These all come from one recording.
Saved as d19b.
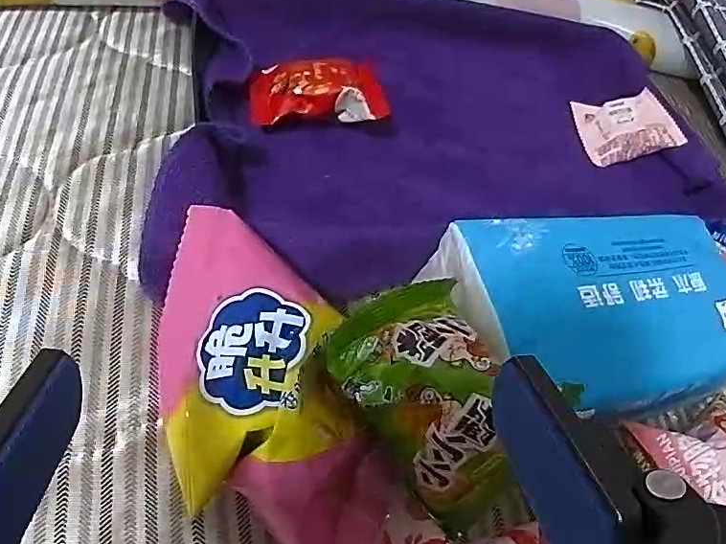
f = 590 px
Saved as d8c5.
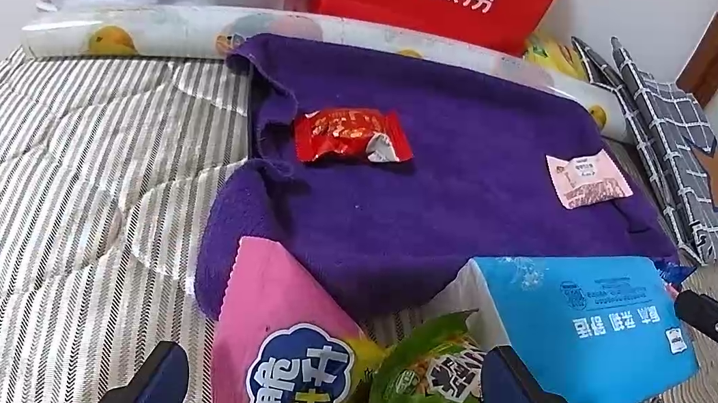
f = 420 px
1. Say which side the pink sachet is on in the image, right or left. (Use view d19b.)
Right
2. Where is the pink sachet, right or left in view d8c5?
Right
